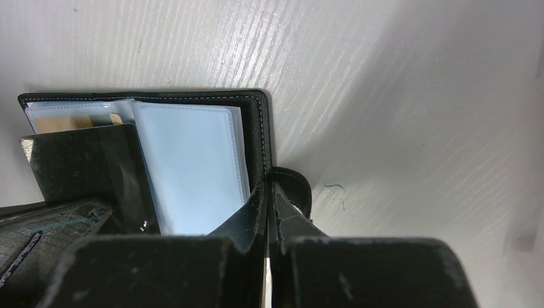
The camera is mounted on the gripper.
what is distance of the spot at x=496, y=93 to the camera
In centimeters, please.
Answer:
Its depth is about 10.6 cm.
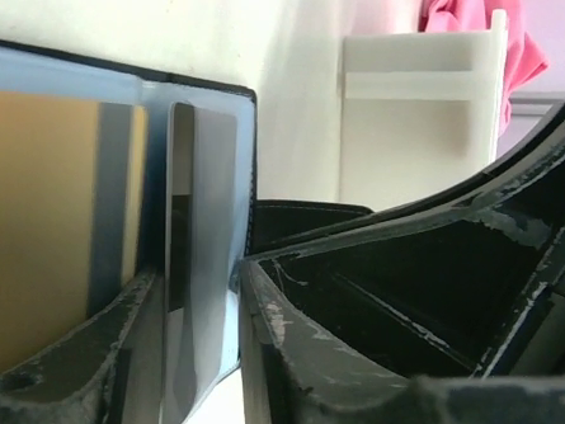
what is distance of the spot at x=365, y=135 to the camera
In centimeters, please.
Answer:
Its depth is about 31.7 cm.
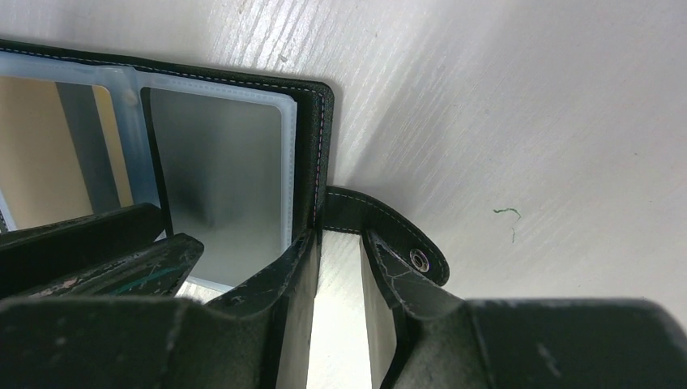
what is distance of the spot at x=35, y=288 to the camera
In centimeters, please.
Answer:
Its depth is about 10.6 cm.
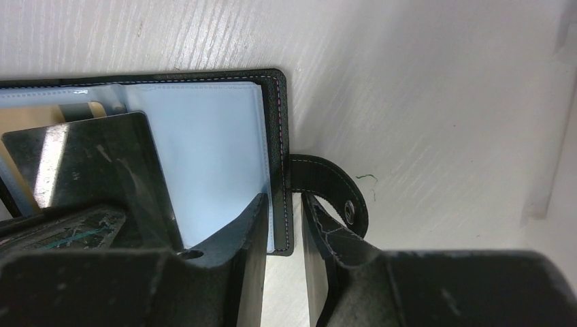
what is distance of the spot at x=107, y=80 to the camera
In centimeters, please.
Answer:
Its depth is about 13.3 cm.
